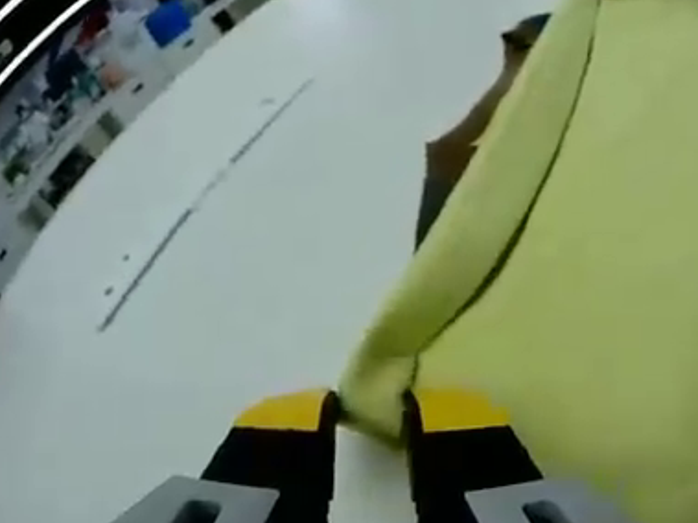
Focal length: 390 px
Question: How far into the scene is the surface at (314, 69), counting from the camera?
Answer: 352 mm

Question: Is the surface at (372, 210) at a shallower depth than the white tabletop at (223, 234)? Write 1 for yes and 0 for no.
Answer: 1

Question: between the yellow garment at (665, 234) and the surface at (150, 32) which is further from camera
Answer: the surface at (150, 32)

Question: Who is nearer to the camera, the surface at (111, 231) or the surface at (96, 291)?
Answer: the surface at (96, 291)

